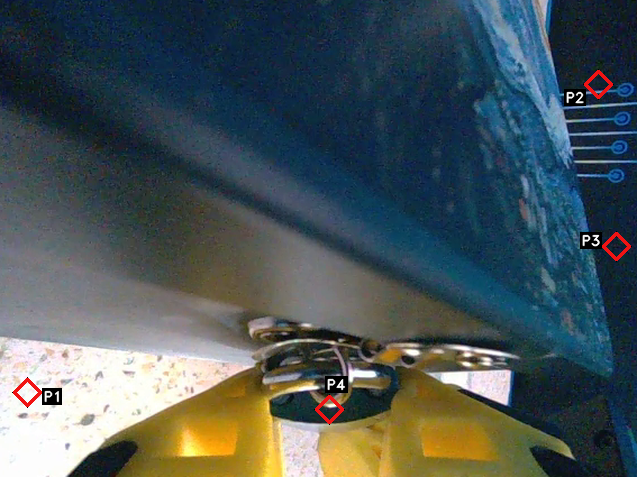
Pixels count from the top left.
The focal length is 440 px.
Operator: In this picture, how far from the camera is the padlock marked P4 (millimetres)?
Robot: 87 mm
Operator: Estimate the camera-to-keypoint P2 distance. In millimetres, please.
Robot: 568 mm
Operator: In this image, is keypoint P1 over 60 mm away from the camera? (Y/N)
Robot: Y
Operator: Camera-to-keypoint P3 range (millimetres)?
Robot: 552 mm
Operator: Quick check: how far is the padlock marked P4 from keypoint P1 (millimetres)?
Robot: 79 mm
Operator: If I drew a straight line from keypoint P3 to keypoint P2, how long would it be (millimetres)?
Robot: 216 mm
